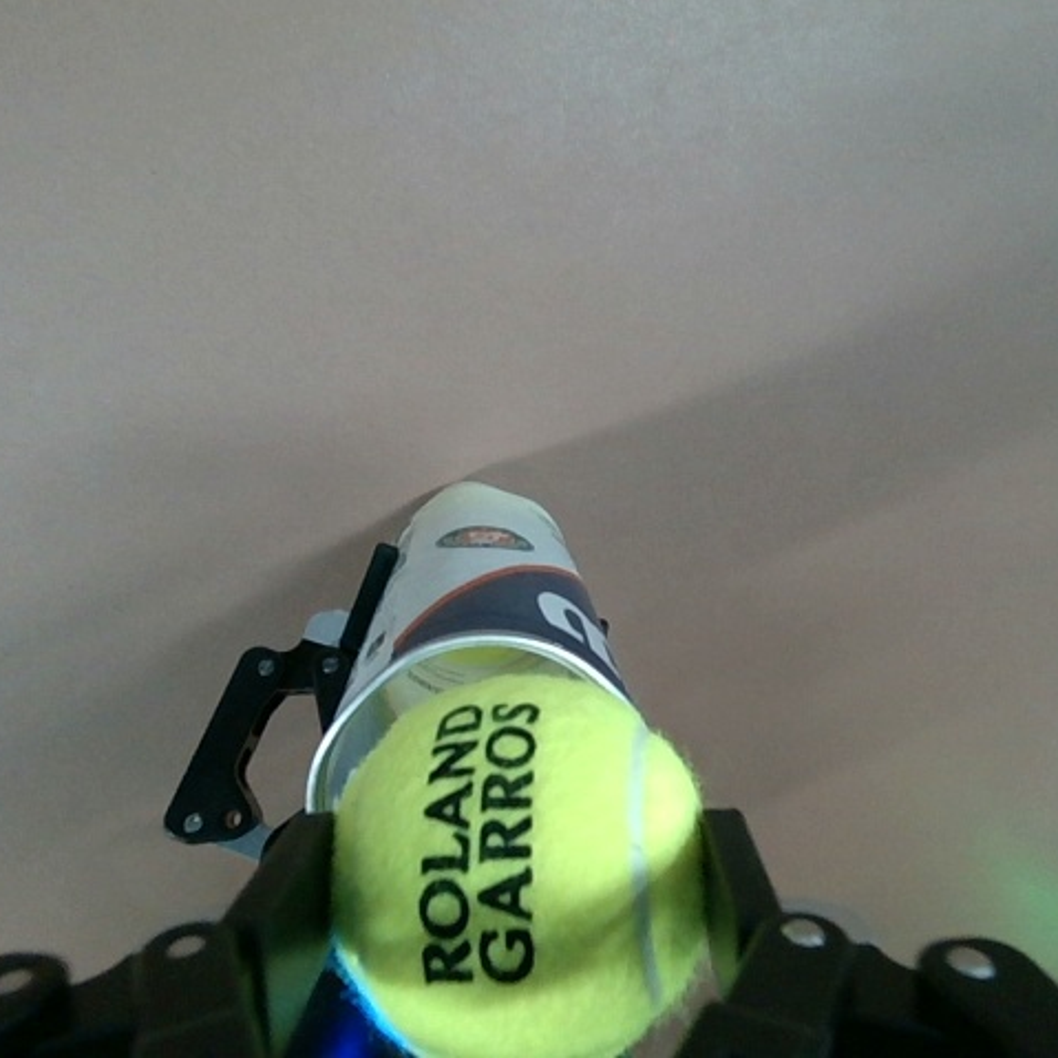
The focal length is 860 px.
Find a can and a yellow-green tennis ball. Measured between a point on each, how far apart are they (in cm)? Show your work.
Can: pixel (484, 595), depth ≈ 20.6 cm
Yellow-green tennis ball: pixel (517, 858), depth ≈ 12.9 cm
Difference across the image ≈ 3.6 cm
Depth difference = 20.6 - 12.9 = 7.7 cm
Distance = √(difference across the image² + depth difference²) = √(3.6² + 7.7²) = 8.5 cm
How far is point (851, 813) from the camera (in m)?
0.463
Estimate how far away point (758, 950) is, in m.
0.107
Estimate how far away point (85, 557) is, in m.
0.356
